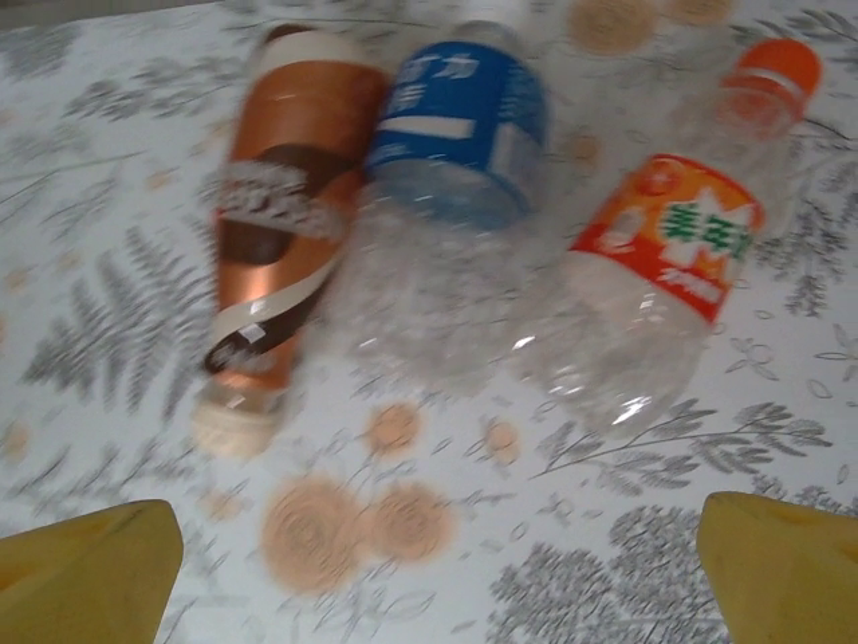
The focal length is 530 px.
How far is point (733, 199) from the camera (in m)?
0.161
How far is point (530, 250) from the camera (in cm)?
22.7
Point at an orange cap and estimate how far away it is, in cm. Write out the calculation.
Location: (779, 66)
Edge pixels: (743, 55), (815, 88)
Span in pixels = √((815 - 743)² + (88 - 55)²) = 79 px
Actual span ≈ 2.8 cm
Distance = focal length · actual span / span in pixels = 530 · 2.8 / 79 = 18.8 cm
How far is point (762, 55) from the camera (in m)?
0.192
